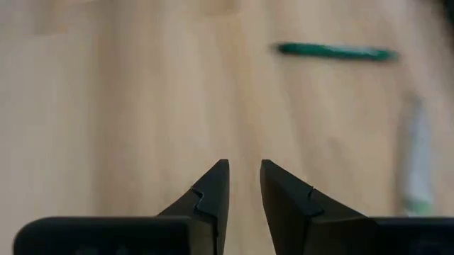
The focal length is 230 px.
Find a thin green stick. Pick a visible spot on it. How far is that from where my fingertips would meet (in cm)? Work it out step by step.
Where the fingertips would meet: at (246, 168), depth ≈ 10.9 cm
Thin green stick: at (333, 49), depth ≈ 16.8 cm
Forward = object depth − fingertip depth = 16.8 − 10.9 = 5.9 cm
Right of the fingertips ≈ 7.0 cm
Down from the fingertips ≈ -7.7 cm
Distance = √(forward² + right² + down²) = √(5.9² + 7.0² + (-7.7)²) = 12.0 cm
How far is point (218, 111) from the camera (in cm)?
16.4
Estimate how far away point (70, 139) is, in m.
0.162
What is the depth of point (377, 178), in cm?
15.1
